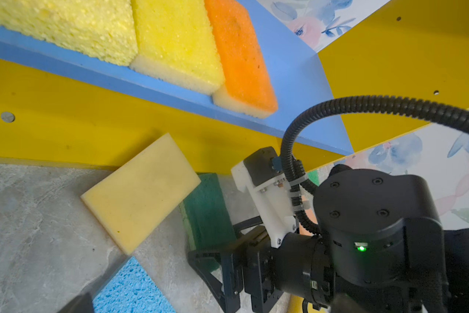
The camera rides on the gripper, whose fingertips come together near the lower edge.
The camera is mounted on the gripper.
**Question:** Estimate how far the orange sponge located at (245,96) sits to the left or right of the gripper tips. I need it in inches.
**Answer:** Right by 1.2 in

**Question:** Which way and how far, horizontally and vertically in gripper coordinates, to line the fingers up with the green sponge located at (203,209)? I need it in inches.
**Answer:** Left by 0.3 in, down by 4.2 in

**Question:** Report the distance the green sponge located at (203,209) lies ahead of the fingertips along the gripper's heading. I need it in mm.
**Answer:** ~206 mm

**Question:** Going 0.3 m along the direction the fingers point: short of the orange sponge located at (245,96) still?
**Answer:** No

